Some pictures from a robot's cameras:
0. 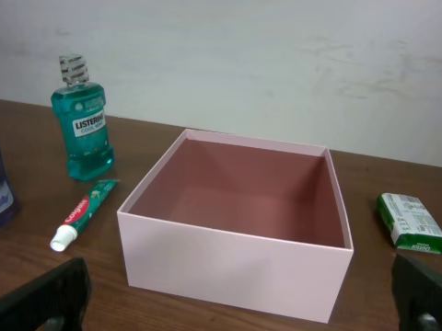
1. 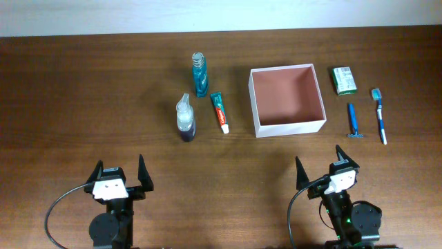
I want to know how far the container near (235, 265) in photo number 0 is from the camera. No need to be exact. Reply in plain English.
Its depth is about 26 cm.
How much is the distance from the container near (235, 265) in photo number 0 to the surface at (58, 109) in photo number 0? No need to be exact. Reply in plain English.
About 32 cm.
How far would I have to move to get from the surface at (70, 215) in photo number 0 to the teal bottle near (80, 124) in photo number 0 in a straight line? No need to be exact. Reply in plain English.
About 14 cm.
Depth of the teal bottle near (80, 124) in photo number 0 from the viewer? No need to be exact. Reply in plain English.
About 42 cm from the camera.
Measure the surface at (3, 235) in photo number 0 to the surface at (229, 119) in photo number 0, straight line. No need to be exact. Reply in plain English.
approx 43 cm
